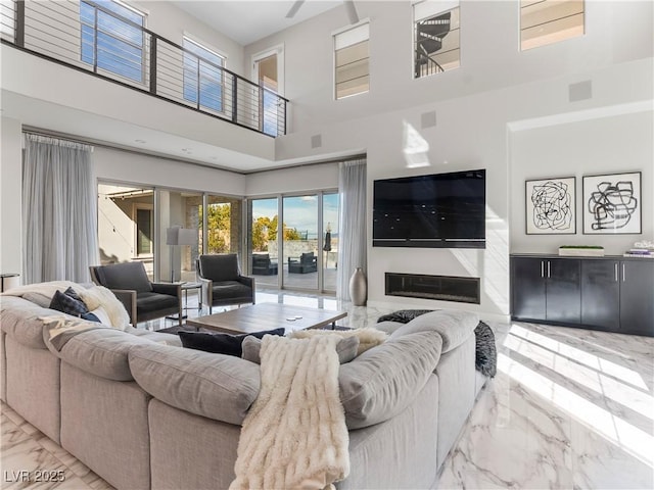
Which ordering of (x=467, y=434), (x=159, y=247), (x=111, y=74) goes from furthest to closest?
(x=159, y=247) > (x=111, y=74) > (x=467, y=434)

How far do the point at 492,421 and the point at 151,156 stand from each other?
6484mm

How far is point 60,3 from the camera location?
504 cm

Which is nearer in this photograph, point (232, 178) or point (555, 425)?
point (555, 425)

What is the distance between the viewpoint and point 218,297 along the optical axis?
482cm

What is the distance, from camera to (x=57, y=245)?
4902 millimetres

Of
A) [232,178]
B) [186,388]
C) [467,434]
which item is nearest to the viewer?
[186,388]

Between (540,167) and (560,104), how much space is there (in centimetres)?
88

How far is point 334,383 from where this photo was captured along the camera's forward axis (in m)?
1.09

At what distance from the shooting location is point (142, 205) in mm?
6285

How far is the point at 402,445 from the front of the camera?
1.29 metres

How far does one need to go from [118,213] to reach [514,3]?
22.6ft

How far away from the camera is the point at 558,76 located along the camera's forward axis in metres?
4.60

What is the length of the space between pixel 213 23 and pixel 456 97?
5111mm

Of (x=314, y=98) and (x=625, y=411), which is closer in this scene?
(x=625, y=411)

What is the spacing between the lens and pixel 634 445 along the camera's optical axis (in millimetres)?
2012

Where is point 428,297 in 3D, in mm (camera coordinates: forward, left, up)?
(5375, -1578, -817)

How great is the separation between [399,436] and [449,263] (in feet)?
13.9

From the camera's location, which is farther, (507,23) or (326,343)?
(507,23)

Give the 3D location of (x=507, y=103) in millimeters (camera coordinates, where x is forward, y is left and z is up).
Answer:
(4684, -2440, 1914)

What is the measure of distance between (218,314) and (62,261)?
289 cm

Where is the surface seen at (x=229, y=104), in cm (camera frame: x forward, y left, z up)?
(751, 212, 305)

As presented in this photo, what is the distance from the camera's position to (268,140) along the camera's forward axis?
6793 millimetres
